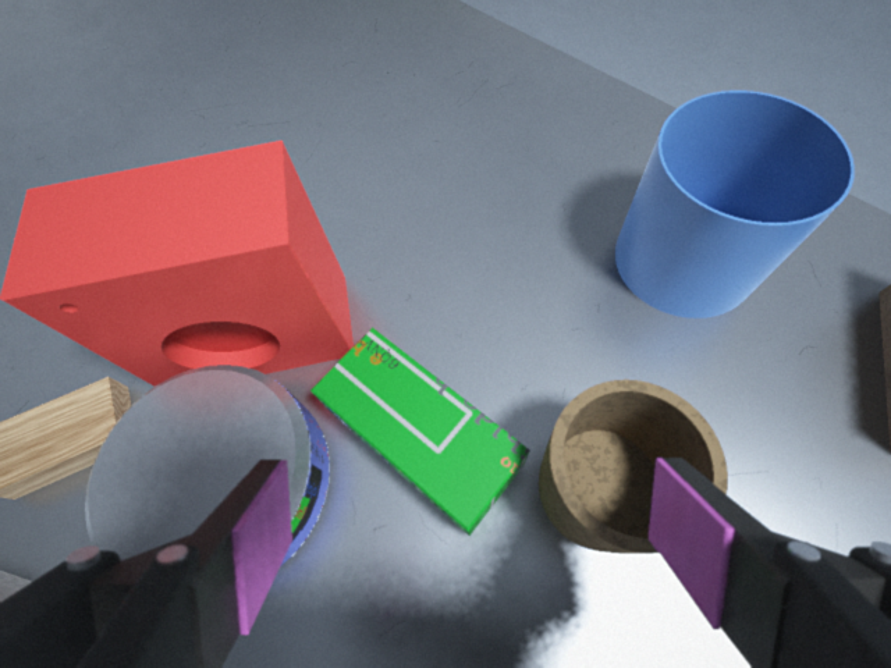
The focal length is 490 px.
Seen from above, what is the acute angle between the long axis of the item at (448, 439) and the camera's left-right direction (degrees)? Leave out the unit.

40

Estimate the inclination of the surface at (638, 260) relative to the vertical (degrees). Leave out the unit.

1

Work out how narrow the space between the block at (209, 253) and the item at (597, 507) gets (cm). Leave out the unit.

9.7

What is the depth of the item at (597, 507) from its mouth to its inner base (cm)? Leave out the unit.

4.5

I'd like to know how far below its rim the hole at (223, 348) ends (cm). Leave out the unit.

1.0

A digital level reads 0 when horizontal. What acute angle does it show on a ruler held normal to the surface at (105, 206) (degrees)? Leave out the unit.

90

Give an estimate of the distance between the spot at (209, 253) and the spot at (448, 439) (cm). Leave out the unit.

10.4

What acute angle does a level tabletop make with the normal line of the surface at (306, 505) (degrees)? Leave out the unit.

0

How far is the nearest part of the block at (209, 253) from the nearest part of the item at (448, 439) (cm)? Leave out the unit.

1.1

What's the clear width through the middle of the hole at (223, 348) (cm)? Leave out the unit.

4.5

